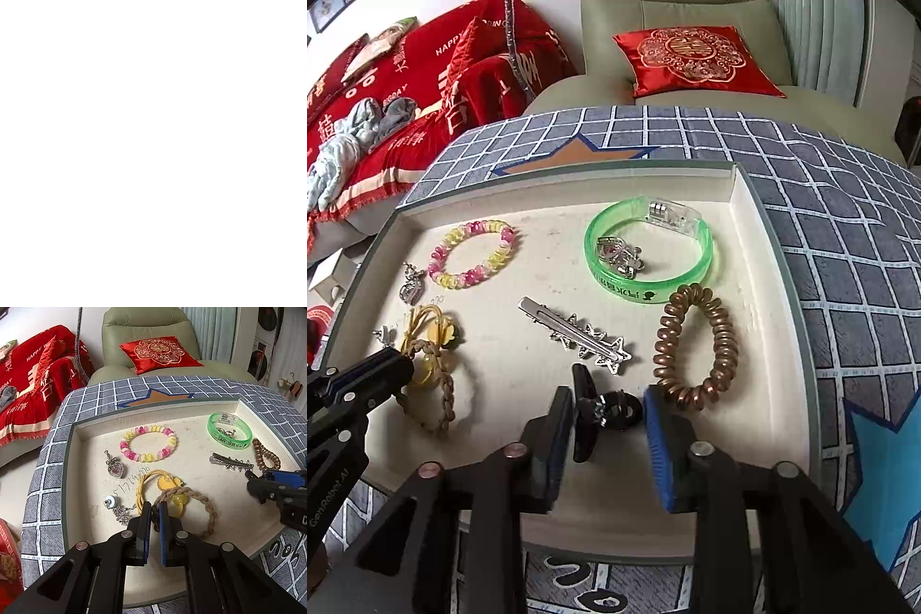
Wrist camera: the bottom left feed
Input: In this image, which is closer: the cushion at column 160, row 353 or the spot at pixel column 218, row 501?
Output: spot at pixel column 218, row 501
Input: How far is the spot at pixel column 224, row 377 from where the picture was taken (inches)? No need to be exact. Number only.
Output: 25
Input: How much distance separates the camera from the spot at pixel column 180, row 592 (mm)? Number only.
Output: 82
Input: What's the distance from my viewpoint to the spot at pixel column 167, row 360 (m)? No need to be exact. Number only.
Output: 0.69
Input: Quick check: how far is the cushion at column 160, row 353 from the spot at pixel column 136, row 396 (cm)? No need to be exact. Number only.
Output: 64
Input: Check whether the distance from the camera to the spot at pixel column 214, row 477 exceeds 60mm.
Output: yes
